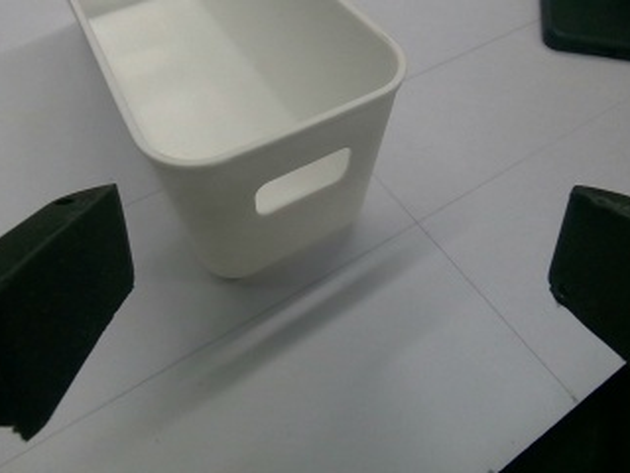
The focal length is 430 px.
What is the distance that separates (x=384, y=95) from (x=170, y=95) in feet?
0.59

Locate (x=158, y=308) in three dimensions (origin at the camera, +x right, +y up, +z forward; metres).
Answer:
(-0.074, -0.034, 0.201)

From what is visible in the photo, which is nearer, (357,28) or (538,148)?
(357,28)

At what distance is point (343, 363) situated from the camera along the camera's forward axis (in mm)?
189

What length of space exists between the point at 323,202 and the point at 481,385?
105 millimetres

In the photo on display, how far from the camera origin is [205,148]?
0.25 meters

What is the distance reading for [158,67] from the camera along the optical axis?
28.8cm

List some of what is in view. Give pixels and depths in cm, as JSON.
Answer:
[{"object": "case", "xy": [599, 24], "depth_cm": 30.6}]

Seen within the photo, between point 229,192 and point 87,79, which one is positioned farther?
point 87,79

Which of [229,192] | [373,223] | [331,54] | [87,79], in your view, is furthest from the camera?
[87,79]

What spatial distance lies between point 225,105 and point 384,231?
0.429 feet

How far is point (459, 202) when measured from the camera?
0.775 feet

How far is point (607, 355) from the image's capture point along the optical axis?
194mm

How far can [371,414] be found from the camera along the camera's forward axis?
178 mm

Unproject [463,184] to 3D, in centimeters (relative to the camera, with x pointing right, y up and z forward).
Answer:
(8.4, 3.0, 24.3)

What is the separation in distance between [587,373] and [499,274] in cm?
5.6

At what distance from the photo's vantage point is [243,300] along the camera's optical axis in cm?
20.4

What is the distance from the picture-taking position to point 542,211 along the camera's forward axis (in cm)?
23.4
